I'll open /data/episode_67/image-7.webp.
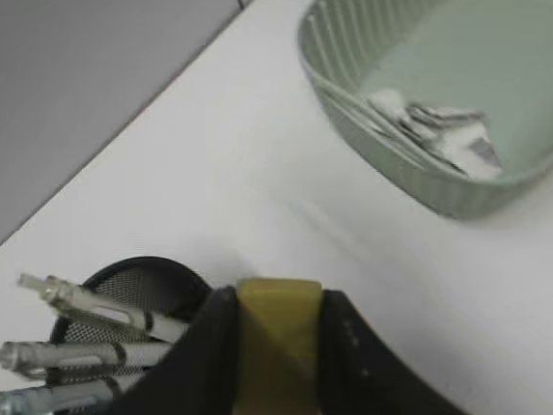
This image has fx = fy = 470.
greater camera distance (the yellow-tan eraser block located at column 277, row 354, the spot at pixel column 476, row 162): The spot at pixel column 476, row 162
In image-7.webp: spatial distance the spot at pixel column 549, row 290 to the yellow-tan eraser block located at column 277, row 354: 223 millimetres
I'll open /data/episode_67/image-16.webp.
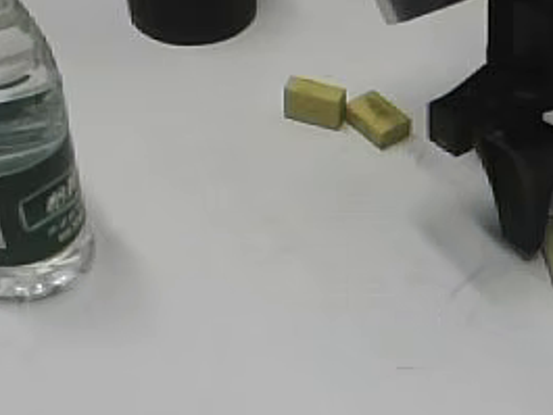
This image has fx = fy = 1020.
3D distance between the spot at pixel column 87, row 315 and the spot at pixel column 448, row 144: 177 millimetres
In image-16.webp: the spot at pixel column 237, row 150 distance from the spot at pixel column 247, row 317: 114 millimetres
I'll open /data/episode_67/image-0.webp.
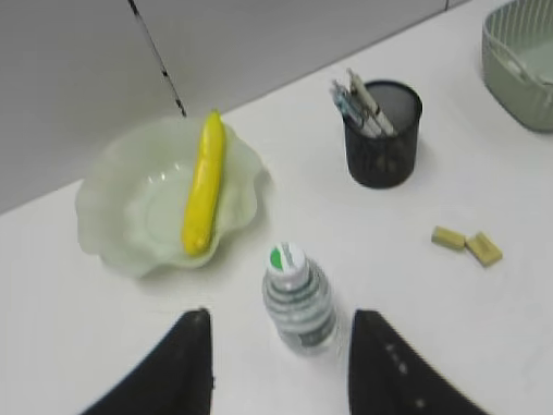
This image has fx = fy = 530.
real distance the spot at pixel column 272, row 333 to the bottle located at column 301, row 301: 137 millimetres
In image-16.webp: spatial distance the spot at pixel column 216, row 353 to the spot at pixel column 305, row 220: 92 millimetres
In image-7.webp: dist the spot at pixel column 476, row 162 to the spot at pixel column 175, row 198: 203 millimetres
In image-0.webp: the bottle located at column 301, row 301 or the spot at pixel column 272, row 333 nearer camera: The bottle located at column 301, row 301
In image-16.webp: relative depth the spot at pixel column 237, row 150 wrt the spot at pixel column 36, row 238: 101 millimetres
